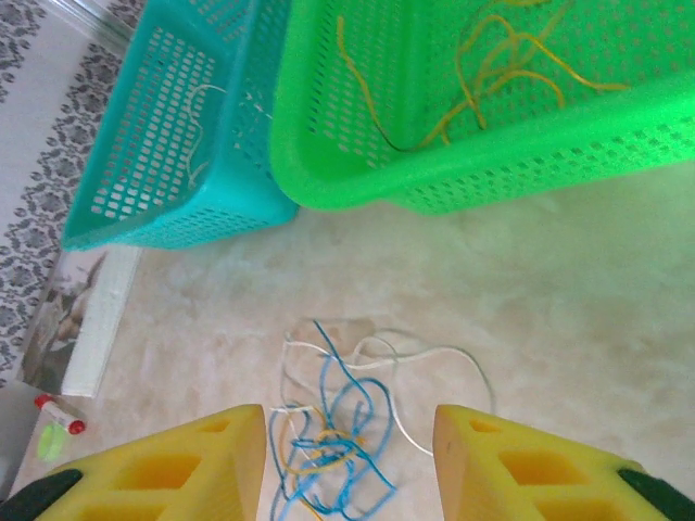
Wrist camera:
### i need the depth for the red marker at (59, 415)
49.7 cm.

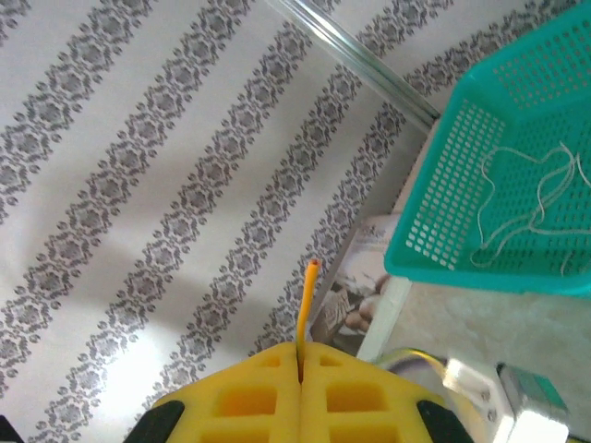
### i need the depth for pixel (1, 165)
55.6 cm.

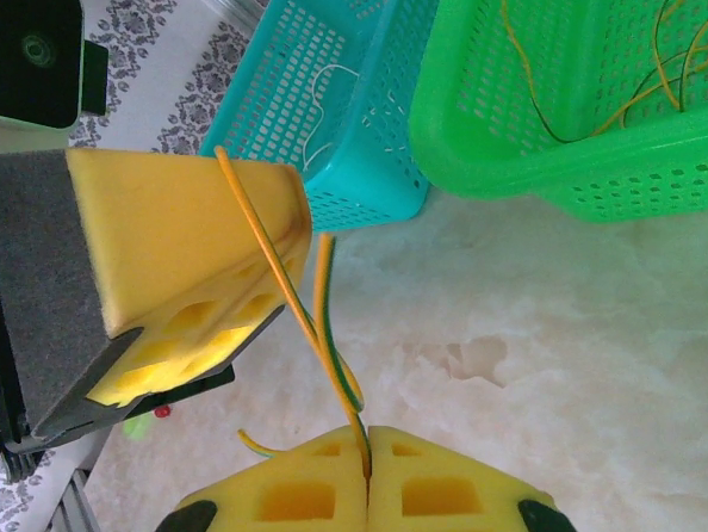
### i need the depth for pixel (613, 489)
18.6 cm.

